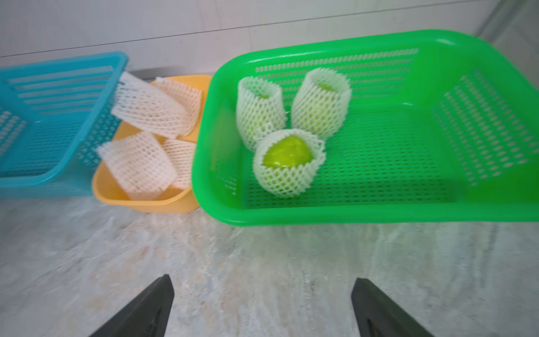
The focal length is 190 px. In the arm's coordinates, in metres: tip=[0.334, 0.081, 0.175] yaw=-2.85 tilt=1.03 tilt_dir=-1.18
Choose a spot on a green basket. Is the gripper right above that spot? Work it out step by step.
Green basket: at (364, 217)
Spot straight below the gripper: (282, 297)
Offset right in the picture ≈ 0.081 m
Offset up in the picture ≈ 0.054 m
Picture right, in the arm's axes = (cos(yaw), sin(yaw)) = (cos(-2.85), sin(-2.85)) = (-0.958, -0.287)
Picture up, in the arm's axes = (-sin(yaw), cos(yaw)) = (0.287, -0.958)
Move = offset right · picture right + offset up · picture up = 0.081 · (-0.958, -0.287) + 0.054 · (0.287, -0.958) = (-0.062, -0.075) m
New position = tip + move = (0.334, 0.081) + (-0.062, -0.075) = (0.272, 0.006) m
Length of the move = √((-0.062)² + (-0.075)²) = 0.097 m
Lined up (within 0.02 m)? 0.097 ≥ 0.02, so no
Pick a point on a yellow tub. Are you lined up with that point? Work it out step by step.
Yellow tub: at (152, 205)
Spot straight below the gripper: (282, 297)
Offset right in the picture ≈ -0.155 m
Offset up in the picture ≈ 0.089 m
Picture right, in the arm's axes = (cos(yaw), sin(yaw)) = (cos(-2.85), sin(-2.85)) = (-0.958, -0.287)
Picture up, in the arm's axes = (-sin(yaw), cos(yaw)) = (0.287, -0.958)
Move = offset right · picture right + offset up · picture up = -0.155 · (-0.958, -0.287) + 0.089 · (0.287, -0.958) = (0.174, -0.041) m
New position = tip + move = (0.334, 0.081) + (0.174, -0.041) = (0.508, 0.040) m
Length of the move = √(0.174² + (-0.041)²) = 0.179 m
Lined up (within 0.02 m)? 0.179 ≥ 0.02, so no
